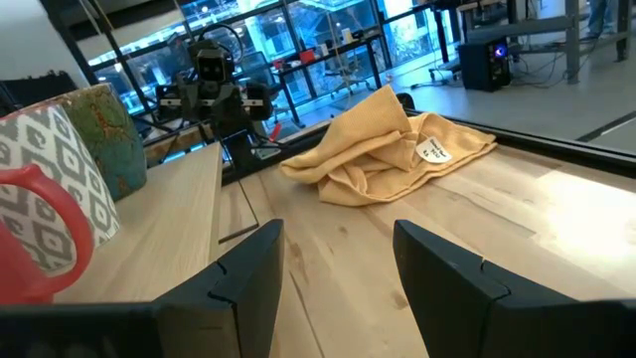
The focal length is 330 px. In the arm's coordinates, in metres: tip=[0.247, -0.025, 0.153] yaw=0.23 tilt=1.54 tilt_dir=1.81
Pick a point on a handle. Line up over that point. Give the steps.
Handle: pixel (27, 177)
Where the gripper would land: below the image
Error right in the image ≈ -0.126 m
Error up in the image ≈ 0.033 m
Image right, in the arm's axes = (cos(yaw), sin(yaw)) = (cos(0.23), sin(0.23)) = (0.974, 0.228)
Image up, in the arm's axes = (-sin(yaw), cos(yaw)) = (-0.228, 0.974)
Move = error right * image right + error up * image up = -0.126 * (0.974, 0.228) + 0.033 * (-0.228, 0.974) = (-0.130, 0.003) m
Target = tip + move = (0.247, -0.025) + (-0.130, 0.003) = (0.117, -0.022) m
Distance to move = sqrt((-0.130)^2 + 0.003^2) = 0.130 m
Lined up to begin with (within 0.02 m)? 0.130 >= 0.02, so no
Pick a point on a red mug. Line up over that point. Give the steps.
Red mug: pixel (27, 287)
Where the gripper would land: below the image
Error right in the image ≈ -0.145 m
Error up in the image ≈ 0.018 m
Image right, in the arm's axes = (cos(yaw), sin(yaw)) = (cos(0.23), sin(0.23)) = (0.974, 0.228)
Image up, in the arm's axes = (-sin(yaw), cos(yaw)) = (-0.228, 0.974)
Move = error right * image right + error up * image up = -0.145 * (0.974, 0.228) + 0.018 * (-0.228, 0.974) = (-0.145, -0.016) m
Target = tip + move = (0.247, -0.025) + (-0.145, -0.016) = (0.102, -0.041) m
Distance to move = sqrt((-0.145)^2 + (-0.016)^2) = 0.146 m
Lined up to begin with (within 0.02 m)? 0.146 >= 0.02, so no
